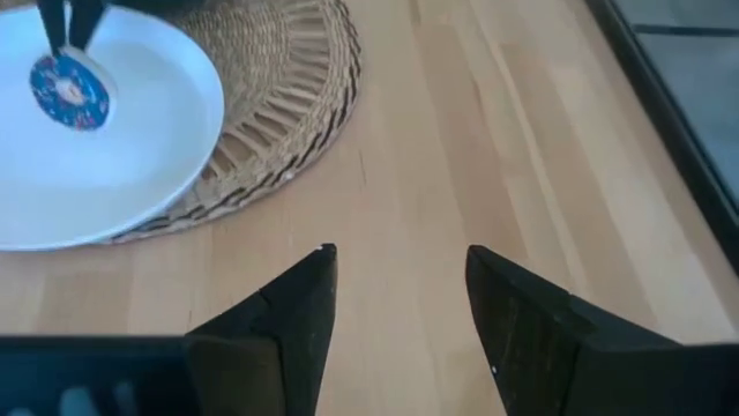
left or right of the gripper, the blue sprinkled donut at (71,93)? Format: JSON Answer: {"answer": "left"}
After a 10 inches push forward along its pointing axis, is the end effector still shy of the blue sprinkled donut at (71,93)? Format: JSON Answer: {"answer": false}
